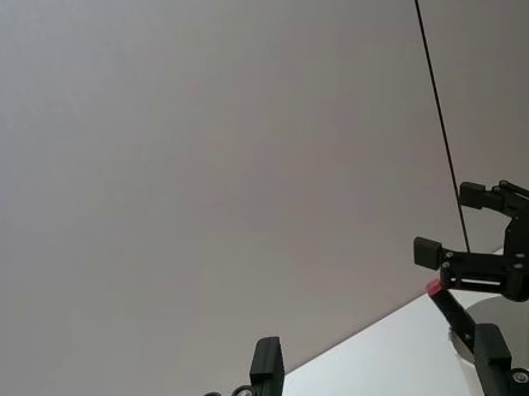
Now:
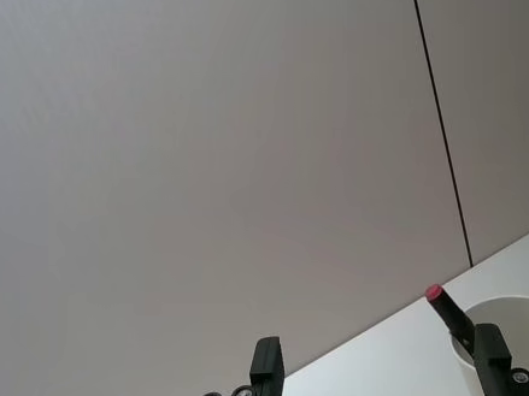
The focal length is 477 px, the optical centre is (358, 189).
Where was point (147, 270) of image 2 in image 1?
[145, 267]
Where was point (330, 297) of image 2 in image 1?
[329, 295]
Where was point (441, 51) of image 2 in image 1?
[441, 47]
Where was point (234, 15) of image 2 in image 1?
[232, 10]
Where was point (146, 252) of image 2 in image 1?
[143, 249]
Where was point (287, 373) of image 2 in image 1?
[286, 372]
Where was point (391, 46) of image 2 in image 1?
[390, 42]
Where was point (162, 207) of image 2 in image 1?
[159, 204]
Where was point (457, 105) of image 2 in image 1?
[457, 101]
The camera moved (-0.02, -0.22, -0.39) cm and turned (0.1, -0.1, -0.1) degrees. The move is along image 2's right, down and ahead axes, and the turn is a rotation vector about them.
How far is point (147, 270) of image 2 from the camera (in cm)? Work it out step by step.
In image 1: (145, 267)
Lens distortion: small
Corrected for the turn = (145, 267) rotated by (-0.1, 0.1, 0.1) degrees = (146, 267)
Disparity in y = 267 − 270 = -3 px, too small to triangulate
Estimated depth ≈ 45.0 cm
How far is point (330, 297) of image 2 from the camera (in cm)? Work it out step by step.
In image 1: (329, 295)
Lens distortion: small
Corrected for the turn = (329, 295) rotated by (-0.1, 0.1, 0.1) degrees = (330, 296)
Disparity in y = 296 − 297 = -1 px, too small to triangulate
Estimated depth ≈ 55.4 cm
